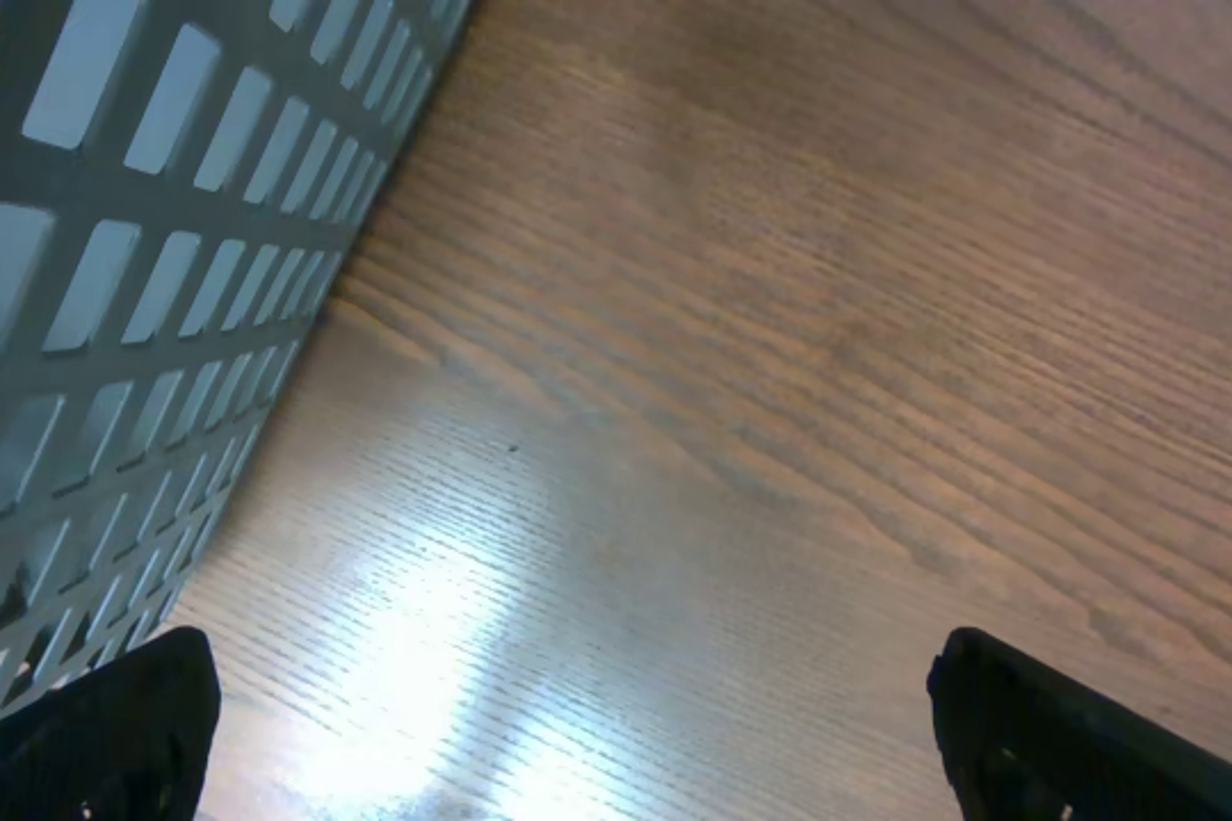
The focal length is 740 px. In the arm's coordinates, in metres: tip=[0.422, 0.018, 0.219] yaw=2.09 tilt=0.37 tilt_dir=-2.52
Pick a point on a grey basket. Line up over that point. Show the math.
Grey basket: at (112, 158)
Going straight down, the gripper lands at: (585, 443)
Gap right in the image: about -0.077 m
Gap up in the image: about 0.073 m
Image right, in the arm's axes = (cos(yaw), sin(yaw)) = (cos(2.09), sin(2.09)) = (-0.496, 0.868)
Image up, in the arm's axes = (-sin(yaw), cos(yaw)) = (-0.868, -0.496)
Move = gap right * image right + gap up * image up = -0.077 * (-0.496, 0.868) + 0.073 * (-0.868, -0.496) = (-0.025, -0.103) m
Goal = tip + move = (0.422, 0.018) + (-0.025, -0.103) = (0.397, -0.085) m
Distance to move = sqrt((-0.025)^2 + (-0.103)^2) = 0.106 m
Lined up before the move (within 0.02 m)? 0.106 >= 0.02, so no
